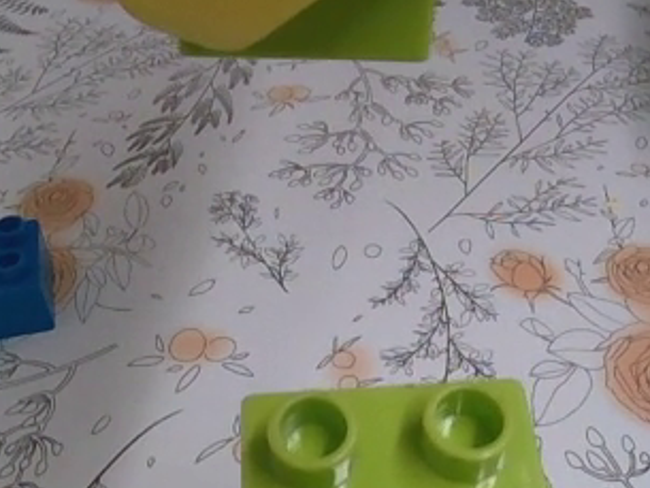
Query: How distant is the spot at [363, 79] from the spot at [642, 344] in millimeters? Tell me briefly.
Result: Looks like 167 millimetres.
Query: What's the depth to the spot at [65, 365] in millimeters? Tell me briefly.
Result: Somewhere near 240 millimetres.
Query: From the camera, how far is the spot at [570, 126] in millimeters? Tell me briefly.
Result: Somewhere near 326 millimetres.
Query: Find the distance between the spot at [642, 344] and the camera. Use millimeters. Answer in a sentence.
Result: I'd estimate 243 millimetres.
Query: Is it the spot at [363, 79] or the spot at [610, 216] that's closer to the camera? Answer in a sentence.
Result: The nearer one is the spot at [610, 216].
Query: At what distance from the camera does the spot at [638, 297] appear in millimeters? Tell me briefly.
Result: 256 millimetres, roughly.
